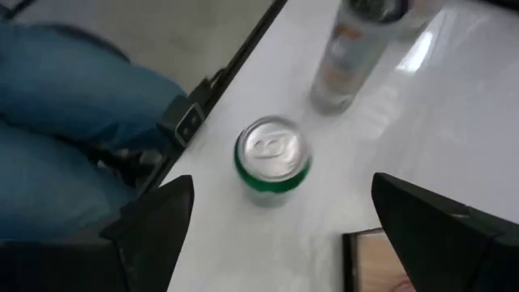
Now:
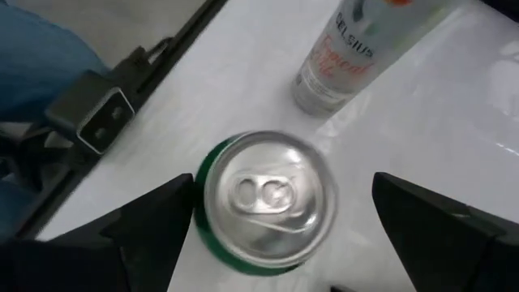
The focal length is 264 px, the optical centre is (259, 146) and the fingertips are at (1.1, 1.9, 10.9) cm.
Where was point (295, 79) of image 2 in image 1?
[311, 88]
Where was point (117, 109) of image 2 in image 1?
[194, 117]
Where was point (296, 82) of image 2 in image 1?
[312, 90]
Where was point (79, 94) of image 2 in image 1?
[175, 109]
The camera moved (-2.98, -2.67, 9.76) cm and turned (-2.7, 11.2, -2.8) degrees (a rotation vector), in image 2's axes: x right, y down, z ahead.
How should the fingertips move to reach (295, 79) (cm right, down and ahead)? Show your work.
Same point in image 1: (311, 88)
Lens distortion: small
Corrected for the turn = (311, 88) rotated by (2.7, -11.2, 2.8) degrees = (262, 77)
Parallax in x = 262 - 295 = -33 px
Pixels from centre = 262 - 259 = 3 px
Depth = (focal length · move right - pixels from centre · move ahead) / parallax = (264 · (-2.98) - 3 · 9.76) / (-33) = (-786.72 - 29.28) / (-33) = -816 / (-33) = 24.7 cm
Right of the camera = (x - centre x) · depth / focal length = (295 - 259) · 24.7 / 264 = 3.4 cm
Down from the camera = (y - centre y) · depth / focal length = (79 - 146) · 24.7 / 264 = -6.3 cm
From the fingertips = (right, down, depth) - fingertips = (3.4, -6.3, 24.7) - (1.1, 1.9, 10.9) = (2.3, -8.2, 13.8) cm
If I closed now, would that point be between the fingertips? no
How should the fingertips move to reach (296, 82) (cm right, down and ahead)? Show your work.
Same point in image 1: (312, 90)
Lens distortion: small
Corrected for the turn = (312, 90) rotated by (2.7, -11.2, 2.8) degrees = (263, 80)
Parallax in x = 263 - 296 = -33 px
Pixels from centre = 263 - 259 = 4 px
Depth = (focal length · move right - pixels from centre · move ahead) / parallax = (264 · (-2.98) - 4 · 9.76) / (-33) = (-786.72 - 39.04) / (-33) = -825.76 / (-33) = 25.0 cm
Right of the camera = (x - centre x) · depth / focal length = (296 - 259) · 25.0 / 264 = 3.5 cm
Down from the camera = (y - centre y) · depth / focal length = (82 - 146) · 25.0 / 264 = -6.1 cm
From the fingertips = (right, down, depth) - fingertips = (3.5, -6.1, 25.0) - (1.1, 1.9, 10.9) = (2.4, -8.0, 14.1) cm
If I closed now, would that point be between the fingertips? no
